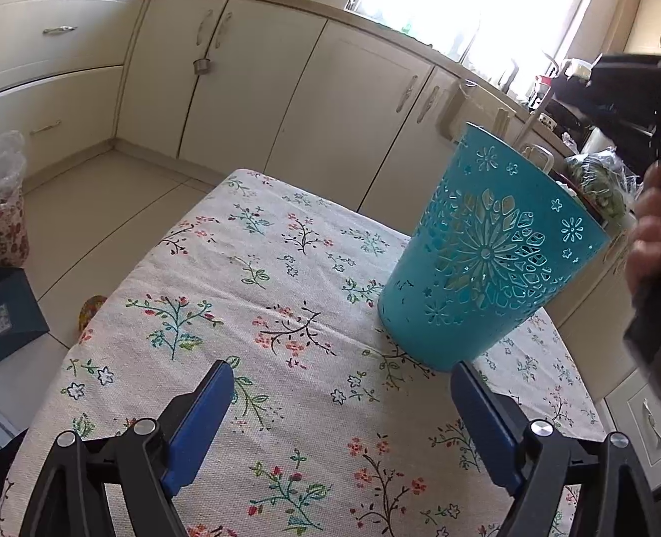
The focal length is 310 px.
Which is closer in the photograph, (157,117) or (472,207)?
(472,207)

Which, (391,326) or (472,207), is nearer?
(472,207)

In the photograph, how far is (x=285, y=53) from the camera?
31.66 inches

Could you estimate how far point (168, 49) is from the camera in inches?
31.36

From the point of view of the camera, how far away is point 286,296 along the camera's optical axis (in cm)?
21.3

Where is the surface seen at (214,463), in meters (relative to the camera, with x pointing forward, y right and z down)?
(0.109, -0.052, 0.084)

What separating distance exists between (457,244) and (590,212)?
2.928ft

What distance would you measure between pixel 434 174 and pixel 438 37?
819 mm

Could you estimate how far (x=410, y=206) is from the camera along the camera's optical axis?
3.421 feet

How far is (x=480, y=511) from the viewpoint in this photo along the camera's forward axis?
12.7 cm

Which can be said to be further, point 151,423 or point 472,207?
point 472,207

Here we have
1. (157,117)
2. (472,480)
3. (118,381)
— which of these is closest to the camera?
(118,381)

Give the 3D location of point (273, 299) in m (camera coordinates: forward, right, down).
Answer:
(0.205, -0.039, 0.020)

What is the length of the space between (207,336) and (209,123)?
1.044 metres

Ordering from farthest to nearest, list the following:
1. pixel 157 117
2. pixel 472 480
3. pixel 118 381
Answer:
pixel 157 117 > pixel 472 480 > pixel 118 381

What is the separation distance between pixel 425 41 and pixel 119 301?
1579mm

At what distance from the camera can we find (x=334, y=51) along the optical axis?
78.9 cm

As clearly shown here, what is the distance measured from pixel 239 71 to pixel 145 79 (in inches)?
16.28

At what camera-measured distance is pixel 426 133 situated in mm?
894

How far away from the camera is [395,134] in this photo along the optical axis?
0.916m

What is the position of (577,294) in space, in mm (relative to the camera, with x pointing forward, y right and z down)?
(784, 818, 78)

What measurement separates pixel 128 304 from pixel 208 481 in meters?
0.105

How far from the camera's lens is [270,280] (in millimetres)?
218
